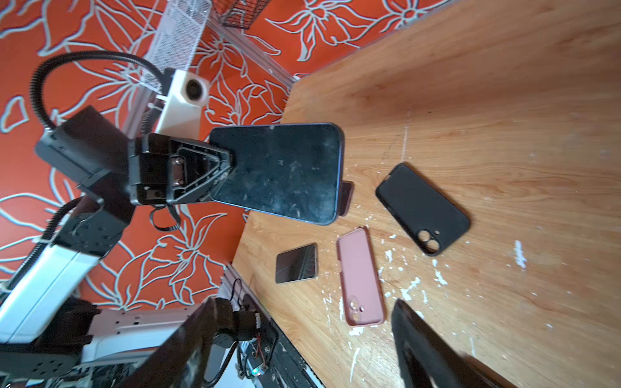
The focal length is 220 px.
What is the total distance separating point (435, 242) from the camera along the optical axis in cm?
31.9

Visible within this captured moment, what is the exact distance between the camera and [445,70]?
391mm

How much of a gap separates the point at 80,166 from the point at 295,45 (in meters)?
0.681

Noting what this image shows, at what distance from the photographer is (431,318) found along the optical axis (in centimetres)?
29.4

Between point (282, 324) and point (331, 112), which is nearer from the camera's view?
point (282, 324)

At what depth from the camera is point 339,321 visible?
1.307 feet

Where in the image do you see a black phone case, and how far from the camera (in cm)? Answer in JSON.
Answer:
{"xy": [421, 208], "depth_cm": 34.7}

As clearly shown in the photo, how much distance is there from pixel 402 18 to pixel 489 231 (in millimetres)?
495

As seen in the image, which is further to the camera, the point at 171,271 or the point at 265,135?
the point at 171,271

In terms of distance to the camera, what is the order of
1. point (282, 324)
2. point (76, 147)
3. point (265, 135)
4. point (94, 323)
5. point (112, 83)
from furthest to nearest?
1. point (112, 83)
2. point (282, 324)
3. point (94, 323)
4. point (76, 147)
5. point (265, 135)

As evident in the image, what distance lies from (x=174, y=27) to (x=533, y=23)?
766mm

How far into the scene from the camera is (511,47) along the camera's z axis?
321mm

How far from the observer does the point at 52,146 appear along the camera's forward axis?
226mm

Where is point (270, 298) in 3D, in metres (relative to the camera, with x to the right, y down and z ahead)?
(-0.086, 0.272, 0.569)

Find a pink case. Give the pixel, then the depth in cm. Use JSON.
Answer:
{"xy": [360, 275], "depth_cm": 39.2}

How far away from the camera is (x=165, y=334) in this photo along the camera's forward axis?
42.3 cm

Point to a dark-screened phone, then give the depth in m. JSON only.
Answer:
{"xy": [279, 171], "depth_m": 0.182}

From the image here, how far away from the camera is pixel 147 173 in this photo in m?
0.220

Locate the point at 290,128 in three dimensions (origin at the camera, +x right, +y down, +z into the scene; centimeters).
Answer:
(-1.0, -4.3, 17.0)

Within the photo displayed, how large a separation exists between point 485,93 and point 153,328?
2.255ft
